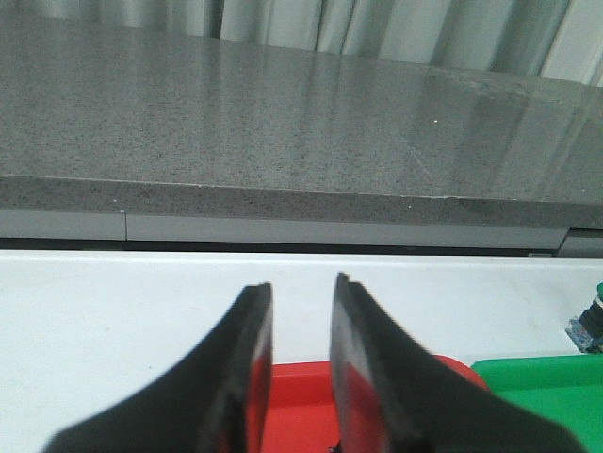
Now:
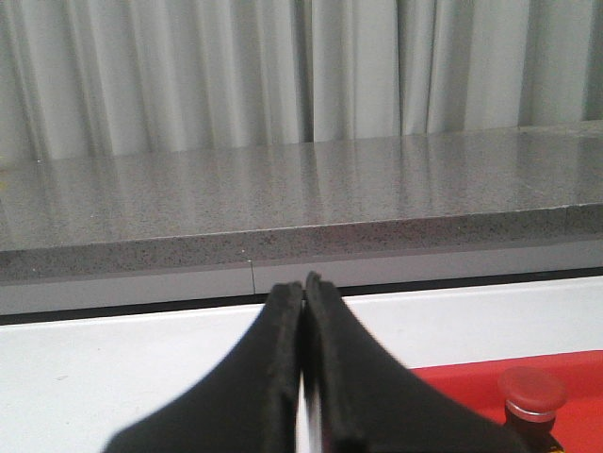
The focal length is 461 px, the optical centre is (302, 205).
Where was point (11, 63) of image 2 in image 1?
out of view
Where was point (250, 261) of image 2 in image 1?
[122, 212]
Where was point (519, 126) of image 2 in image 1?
[430, 66]
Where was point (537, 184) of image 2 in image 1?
[427, 160]
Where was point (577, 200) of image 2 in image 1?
[457, 190]
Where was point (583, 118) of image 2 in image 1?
[490, 67]
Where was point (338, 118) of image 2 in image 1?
[251, 20]
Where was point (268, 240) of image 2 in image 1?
[146, 193]
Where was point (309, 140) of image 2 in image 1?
[215, 35]
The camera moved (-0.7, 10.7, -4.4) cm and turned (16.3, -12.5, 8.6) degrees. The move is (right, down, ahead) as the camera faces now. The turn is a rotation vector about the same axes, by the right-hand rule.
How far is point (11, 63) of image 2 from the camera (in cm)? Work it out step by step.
In image 1: out of view, so can't triangulate
Depth by eye: about 101.5 cm
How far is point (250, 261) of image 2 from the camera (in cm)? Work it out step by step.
In image 1: (122, 212)
Lens distortion: small
Without the rotation = (122, 212) rotated by (-16.3, 12.5, -8.6) degrees = (237, 363)
Parallax in y = 363 - 261 = 102 px
Pixels from centre = 363 - 205 = 158 px
Depth = (focal length * move down - pixels from centre * move ahead) / parallax = (461 * 10.7 - 158 * (-4.4)) / 102 = (4932.7 - (-695.2)) / 102 = 5627.9 / 102 = 55.2 cm
